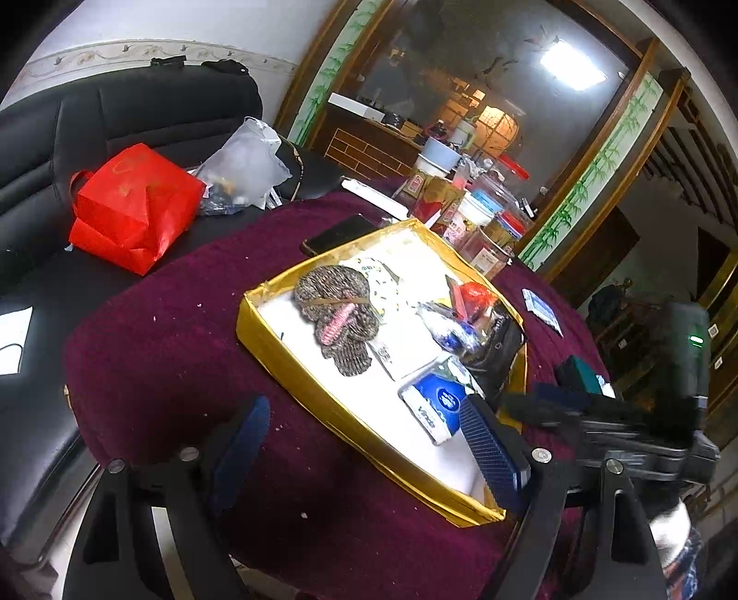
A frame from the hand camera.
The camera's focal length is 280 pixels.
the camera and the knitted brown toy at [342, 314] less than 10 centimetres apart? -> No
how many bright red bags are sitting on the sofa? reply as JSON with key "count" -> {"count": 1}
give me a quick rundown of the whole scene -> A shallow box with gold edges sits on a table with a dark purple cloth, holding a brown knitted-looking item, a blue and white packet and other odds and ends. Jars and tubs are piled at the far end of the table, and a black sofa with bags on it is to the left. Black gripper fingers show at the bottom, with another gripper-like device blurred on the right.
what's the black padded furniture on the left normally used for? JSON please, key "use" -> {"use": "sitting on"}
